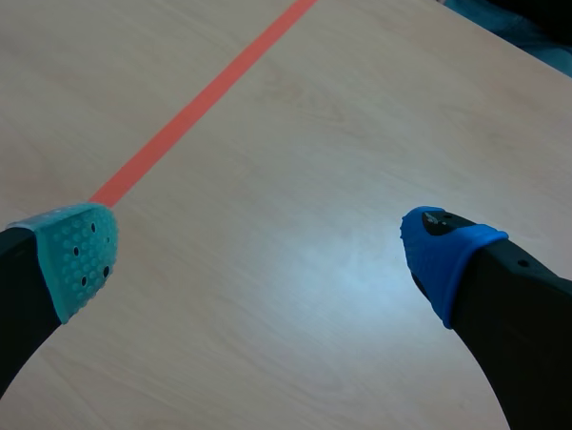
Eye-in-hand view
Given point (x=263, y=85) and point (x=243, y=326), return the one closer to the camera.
point (x=243, y=326)
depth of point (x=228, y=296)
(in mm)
308
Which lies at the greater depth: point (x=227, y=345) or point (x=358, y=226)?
point (x=358, y=226)
